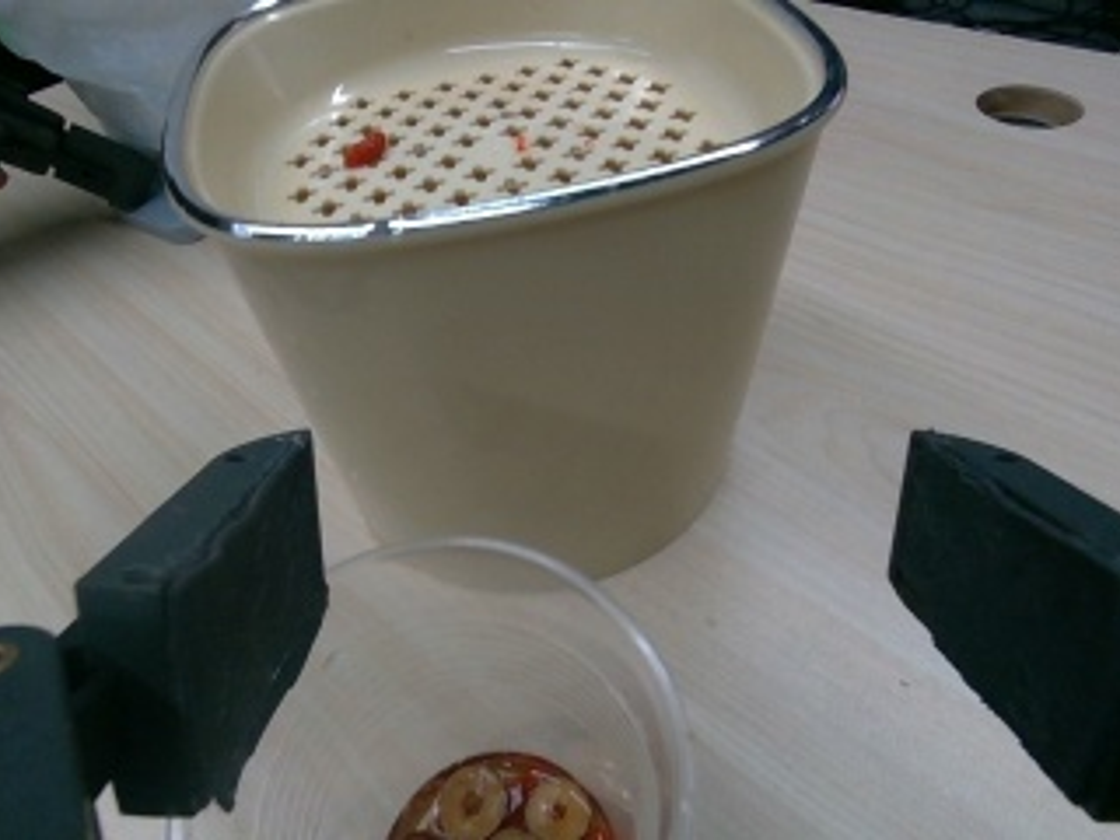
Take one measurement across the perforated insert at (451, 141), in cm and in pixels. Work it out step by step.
Real size ≈ 10.8 cm
Endpoints: (287, 173), (686, 96)
Size in pixels = √((686 − 287)² + (173 − 96)²) = 406 px
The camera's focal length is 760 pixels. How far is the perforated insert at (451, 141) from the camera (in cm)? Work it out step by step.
Depth = focal length × real size ÷ size in pixels = 760 × 10.8 ÷ 406 = 20.2 cm
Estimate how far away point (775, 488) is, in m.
0.242
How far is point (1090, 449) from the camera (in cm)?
24.1
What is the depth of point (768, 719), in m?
0.193
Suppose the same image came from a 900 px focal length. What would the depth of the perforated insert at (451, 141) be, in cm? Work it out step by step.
Depth = focal length × real size ÷ size in pixels = 900 × 10.8 ÷ 406 = 23.9 cm
